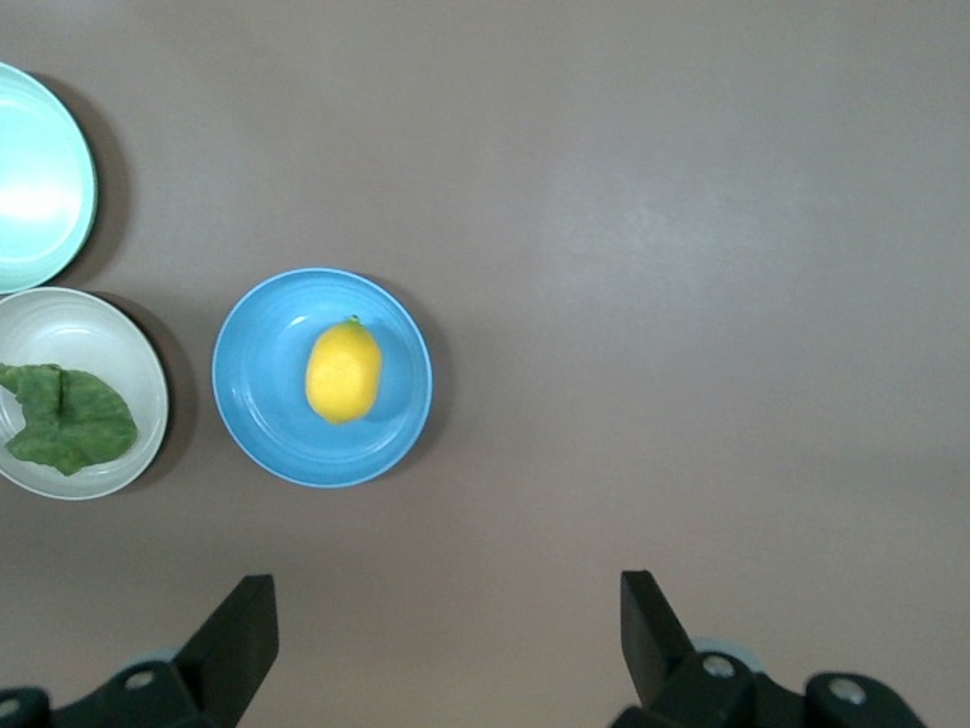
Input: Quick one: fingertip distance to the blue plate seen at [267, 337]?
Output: 42.2 cm
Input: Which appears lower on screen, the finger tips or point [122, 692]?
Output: point [122, 692]
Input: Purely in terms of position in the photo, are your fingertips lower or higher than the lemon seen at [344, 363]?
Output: lower
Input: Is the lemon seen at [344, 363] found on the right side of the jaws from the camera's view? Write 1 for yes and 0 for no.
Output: 0
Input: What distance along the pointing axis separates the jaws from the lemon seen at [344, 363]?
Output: 32.0 cm
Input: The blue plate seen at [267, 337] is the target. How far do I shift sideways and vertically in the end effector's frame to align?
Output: left: 18.6 cm / up: 4.3 cm
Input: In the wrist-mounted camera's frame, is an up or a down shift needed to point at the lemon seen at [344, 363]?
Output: up
